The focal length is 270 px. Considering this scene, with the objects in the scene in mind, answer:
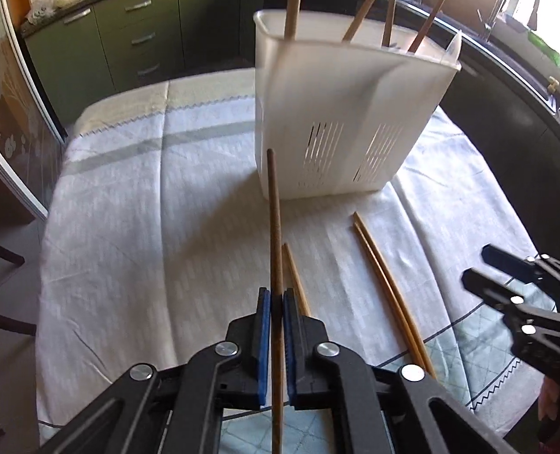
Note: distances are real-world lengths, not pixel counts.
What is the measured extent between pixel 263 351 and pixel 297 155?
154 mm

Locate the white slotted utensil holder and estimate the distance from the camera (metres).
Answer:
[348,118], 0.174 metres

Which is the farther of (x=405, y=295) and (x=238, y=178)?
(x=238, y=178)

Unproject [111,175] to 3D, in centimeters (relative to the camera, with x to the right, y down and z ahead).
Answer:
(-18.6, -5.8, 25.5)

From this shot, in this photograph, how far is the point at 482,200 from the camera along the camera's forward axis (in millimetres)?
292

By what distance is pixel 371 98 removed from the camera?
15.8cm

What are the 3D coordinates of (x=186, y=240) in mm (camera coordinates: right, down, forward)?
(-82, 12, 227)

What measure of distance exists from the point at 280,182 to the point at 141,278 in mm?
145

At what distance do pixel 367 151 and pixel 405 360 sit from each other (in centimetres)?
17.8

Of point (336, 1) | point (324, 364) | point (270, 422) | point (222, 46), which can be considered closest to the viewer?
point (324, 364)

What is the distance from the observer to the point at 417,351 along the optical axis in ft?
0.620

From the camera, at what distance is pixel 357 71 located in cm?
13.7

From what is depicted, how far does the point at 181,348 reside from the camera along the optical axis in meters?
0.182

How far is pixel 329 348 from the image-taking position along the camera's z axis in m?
0.078

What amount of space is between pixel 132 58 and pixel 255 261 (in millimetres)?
1619

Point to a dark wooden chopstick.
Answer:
(275, 215)

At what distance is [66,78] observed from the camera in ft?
3.179

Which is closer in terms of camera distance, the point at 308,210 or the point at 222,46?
the point at 308,210

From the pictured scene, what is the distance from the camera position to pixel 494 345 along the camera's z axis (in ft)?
0.642
